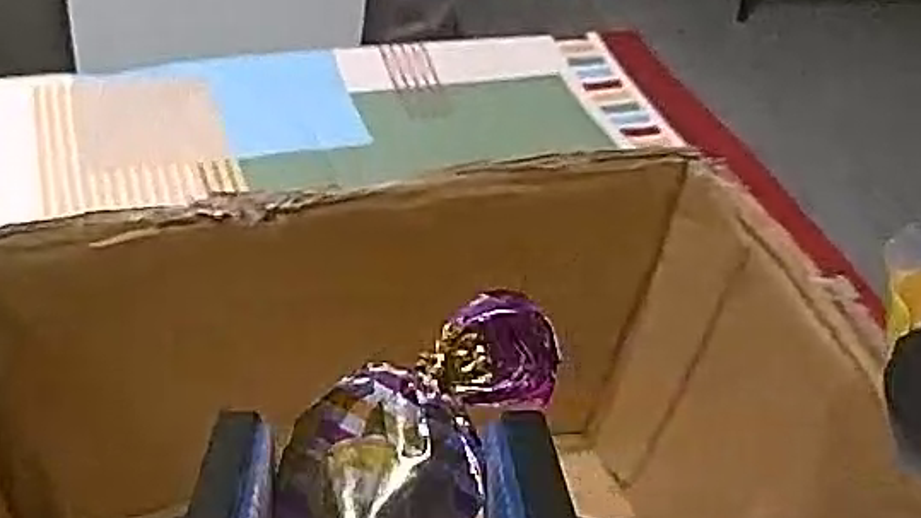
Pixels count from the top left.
the purple foil candy at 498,353 width estimate (centimetres) = 1.8
the purple foil candy at 498,353/the cardboard box at 716,414 farther from lens = cardboard box
